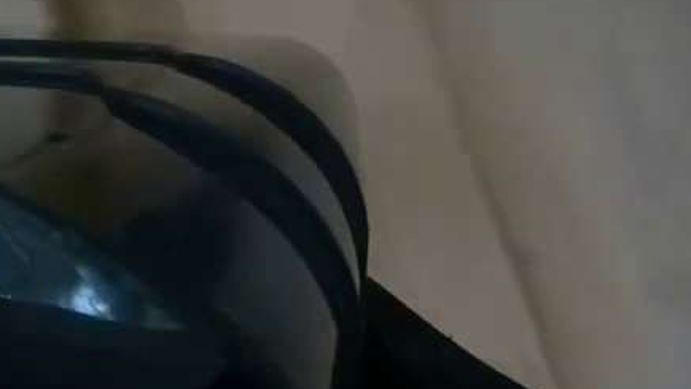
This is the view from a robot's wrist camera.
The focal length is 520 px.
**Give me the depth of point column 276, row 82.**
28.0 centimeters

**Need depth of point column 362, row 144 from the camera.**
27.5 centimeters

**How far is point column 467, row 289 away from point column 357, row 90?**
11.8 centimeters

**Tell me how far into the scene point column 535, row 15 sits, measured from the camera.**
25.5 centimeters

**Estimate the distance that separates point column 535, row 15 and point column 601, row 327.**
15.5 centimeters

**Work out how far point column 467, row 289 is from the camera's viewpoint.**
27.3 centimeters

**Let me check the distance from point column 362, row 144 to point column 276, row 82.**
5.8 centimeters

